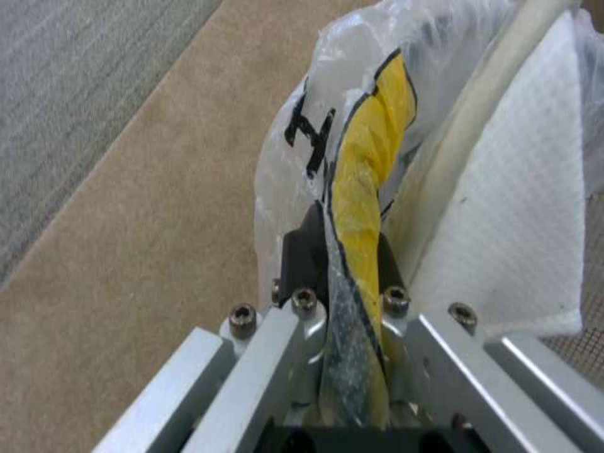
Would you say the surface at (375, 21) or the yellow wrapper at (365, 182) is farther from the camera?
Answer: the surface at (375, 21)
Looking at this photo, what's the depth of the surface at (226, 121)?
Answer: 0.556 meters or so.
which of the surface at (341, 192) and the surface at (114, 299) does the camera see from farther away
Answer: That would be the surface at (114, 299).
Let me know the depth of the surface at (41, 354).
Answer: I'd say 0.374 meters.
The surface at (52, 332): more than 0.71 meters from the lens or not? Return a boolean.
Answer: False
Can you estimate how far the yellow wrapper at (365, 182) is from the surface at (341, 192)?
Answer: It comes to 0.009 meters.
